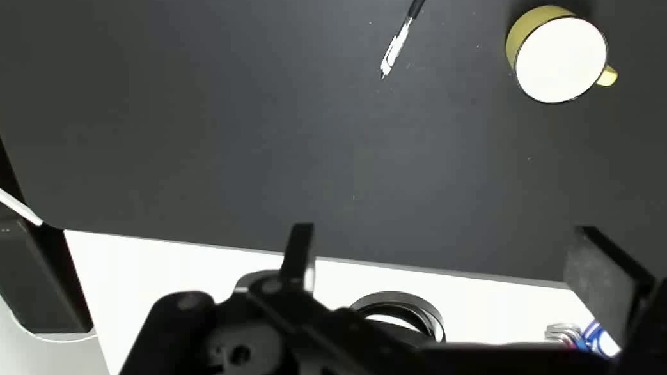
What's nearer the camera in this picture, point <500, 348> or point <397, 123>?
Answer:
point <500, 348>
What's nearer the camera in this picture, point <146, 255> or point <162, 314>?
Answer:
point <162, 314>
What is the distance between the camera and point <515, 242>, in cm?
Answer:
72.8
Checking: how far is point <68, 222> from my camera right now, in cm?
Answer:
82.3
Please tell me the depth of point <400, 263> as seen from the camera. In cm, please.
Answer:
78.0
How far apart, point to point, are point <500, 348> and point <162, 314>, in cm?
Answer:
7.2
